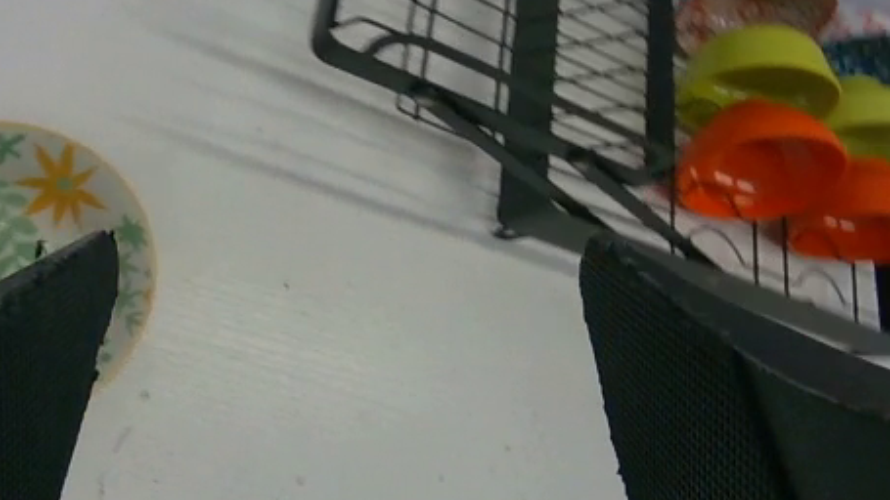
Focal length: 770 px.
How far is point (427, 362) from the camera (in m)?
0.45
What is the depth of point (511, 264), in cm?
49.6
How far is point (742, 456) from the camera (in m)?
0.08
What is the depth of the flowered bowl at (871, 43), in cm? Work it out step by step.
True size ≈ 5.2 cm
Edge pixels: (871, 74), (885, 13)
Size in the image = √((885 - 871)² + (74 - 13)²) = 63 px
Depth = focal length · true size / size in the image = 770 · 5.2 / 63 = 63.6 cm
